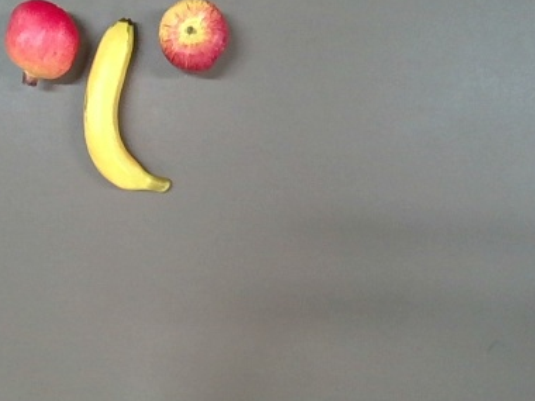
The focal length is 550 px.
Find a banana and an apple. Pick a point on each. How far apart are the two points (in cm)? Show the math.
Banana: at (107, 149), depth ≈ 60.5 cm
Apple: at (194, 33), depth ≈ 55.0 cm
Difference in the image plane ≈ 14.6 cm
Depth difference = 60.5 − 55.0 = 5.5 cm
Straight-line distance = √(difference in the image plane² + depth difference²) = √(14.6² + 5.5²) = 15.6 cm
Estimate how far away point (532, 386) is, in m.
0.676
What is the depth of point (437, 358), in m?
0.673
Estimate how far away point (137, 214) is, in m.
0.654
